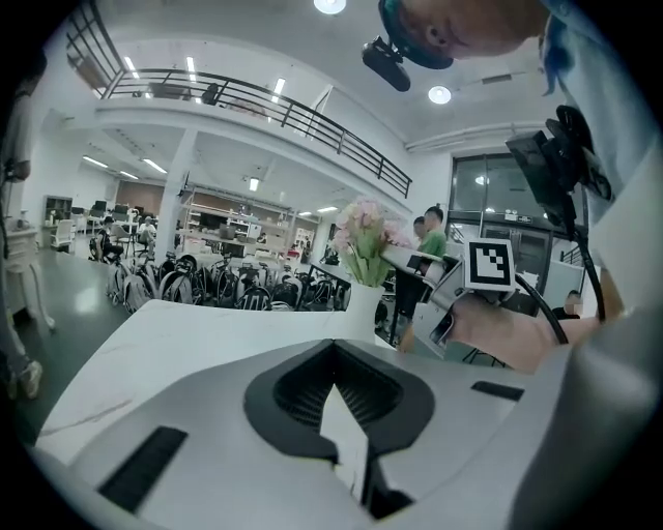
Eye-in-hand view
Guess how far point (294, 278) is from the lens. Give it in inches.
89.0 inches

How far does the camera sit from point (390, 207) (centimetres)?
374.4 centimetres

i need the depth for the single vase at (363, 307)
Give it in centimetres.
26.0 centimetres

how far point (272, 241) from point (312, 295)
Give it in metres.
1.160 metres

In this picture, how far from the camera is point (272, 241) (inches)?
103.8 inches

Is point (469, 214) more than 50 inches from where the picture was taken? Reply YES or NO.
YES

